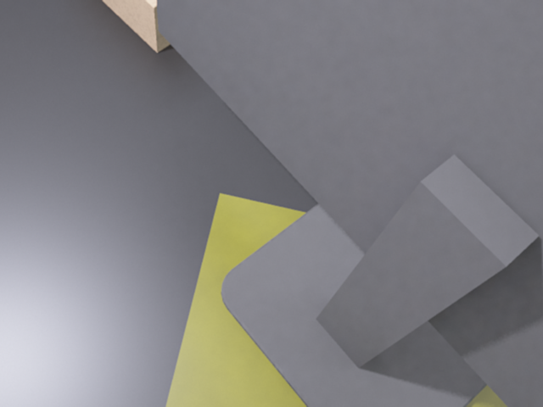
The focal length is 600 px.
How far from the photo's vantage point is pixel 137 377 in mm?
507

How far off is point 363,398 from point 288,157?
218 mm

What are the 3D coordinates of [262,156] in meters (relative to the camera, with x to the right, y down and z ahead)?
(-0.009, -0.048, 0.612)

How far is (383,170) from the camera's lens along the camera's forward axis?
1.195ft

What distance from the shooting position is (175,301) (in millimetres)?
539

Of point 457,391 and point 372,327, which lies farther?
point 457,391

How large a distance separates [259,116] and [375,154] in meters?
0.122

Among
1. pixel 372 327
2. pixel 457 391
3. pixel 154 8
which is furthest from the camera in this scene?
pixel 154 8

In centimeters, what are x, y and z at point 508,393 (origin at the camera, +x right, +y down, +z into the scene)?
(15.6, 12.5, 40.2)

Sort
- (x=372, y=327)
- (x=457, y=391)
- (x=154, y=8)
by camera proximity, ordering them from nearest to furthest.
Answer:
(x=372, y=327) < (x=457, y=391) < (x=154, y=8)

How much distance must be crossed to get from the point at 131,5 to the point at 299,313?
0.358 m

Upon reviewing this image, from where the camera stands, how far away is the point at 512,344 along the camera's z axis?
1.194ft

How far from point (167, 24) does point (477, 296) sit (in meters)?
0.314

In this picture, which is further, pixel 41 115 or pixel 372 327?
pixel 41 115

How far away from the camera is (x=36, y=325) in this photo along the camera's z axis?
1.688 ft

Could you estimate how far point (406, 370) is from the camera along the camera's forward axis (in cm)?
52.8

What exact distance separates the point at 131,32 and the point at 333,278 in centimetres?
34.8

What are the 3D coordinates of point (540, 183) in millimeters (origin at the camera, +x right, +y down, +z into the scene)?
(119, -9, 272)

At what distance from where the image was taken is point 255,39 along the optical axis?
39.2cm

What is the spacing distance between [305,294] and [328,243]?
0.181 ft

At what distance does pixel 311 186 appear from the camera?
452mm

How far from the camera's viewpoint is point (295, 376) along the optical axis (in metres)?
0.514
